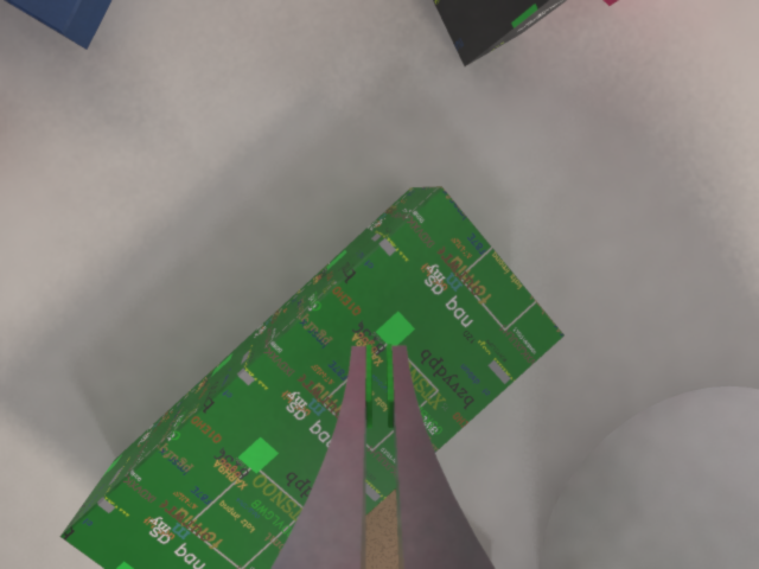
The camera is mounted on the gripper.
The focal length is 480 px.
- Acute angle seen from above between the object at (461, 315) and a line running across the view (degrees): 42
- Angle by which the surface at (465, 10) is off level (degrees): 90
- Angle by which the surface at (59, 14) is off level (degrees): 0
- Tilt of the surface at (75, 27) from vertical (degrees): 1
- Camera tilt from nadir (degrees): 14
